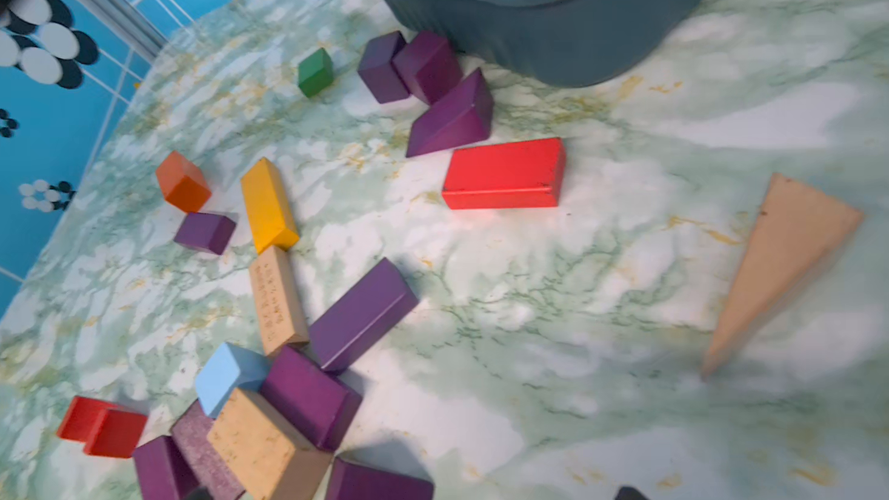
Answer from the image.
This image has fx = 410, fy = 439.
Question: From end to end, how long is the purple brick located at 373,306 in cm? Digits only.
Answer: 6.2

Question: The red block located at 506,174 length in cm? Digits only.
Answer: 6.0

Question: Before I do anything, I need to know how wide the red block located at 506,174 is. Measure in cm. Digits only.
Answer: 3.2

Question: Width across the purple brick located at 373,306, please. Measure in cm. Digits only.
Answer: 3.1

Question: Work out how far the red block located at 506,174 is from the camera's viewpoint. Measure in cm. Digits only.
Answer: 20.5

